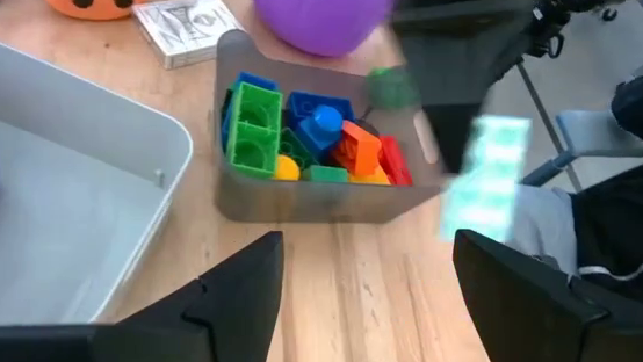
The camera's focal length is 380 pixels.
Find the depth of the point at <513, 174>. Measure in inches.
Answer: 6.9 in
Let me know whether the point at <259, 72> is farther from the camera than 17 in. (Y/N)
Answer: N
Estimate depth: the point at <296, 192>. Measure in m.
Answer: 0.261 m
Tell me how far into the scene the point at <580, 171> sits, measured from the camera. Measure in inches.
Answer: 77.3 in
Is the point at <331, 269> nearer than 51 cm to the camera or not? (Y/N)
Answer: Y
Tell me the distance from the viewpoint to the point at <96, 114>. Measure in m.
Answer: 0.248 m
